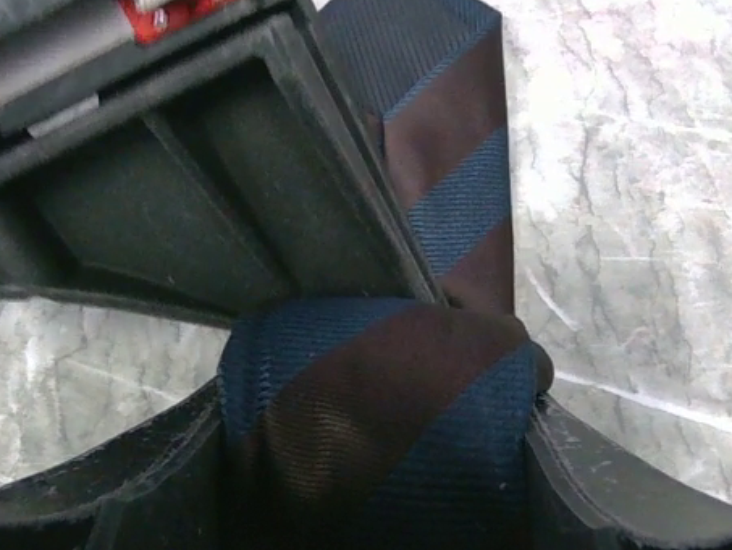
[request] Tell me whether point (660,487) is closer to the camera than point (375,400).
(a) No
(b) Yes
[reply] (b) Yes
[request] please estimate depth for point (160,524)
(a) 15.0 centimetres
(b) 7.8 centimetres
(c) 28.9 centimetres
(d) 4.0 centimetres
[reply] (b) 7.8 centimetres
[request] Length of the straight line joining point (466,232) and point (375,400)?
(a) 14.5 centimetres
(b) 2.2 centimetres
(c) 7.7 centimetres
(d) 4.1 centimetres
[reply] (c) 7.7 centimetres
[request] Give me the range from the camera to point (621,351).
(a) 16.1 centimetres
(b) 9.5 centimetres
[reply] (a) 16.1 centimetres
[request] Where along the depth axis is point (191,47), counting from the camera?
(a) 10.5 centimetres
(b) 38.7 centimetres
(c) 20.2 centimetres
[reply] (a) 10.5 centimetres
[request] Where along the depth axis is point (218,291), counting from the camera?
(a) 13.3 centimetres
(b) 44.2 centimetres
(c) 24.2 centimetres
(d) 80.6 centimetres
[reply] (a) 13.3 centimetres
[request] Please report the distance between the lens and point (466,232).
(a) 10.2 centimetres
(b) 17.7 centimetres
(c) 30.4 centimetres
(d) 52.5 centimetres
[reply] (b) 17.7 centimetres
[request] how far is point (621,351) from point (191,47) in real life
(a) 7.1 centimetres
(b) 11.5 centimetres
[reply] (b) 11.5 centimetres
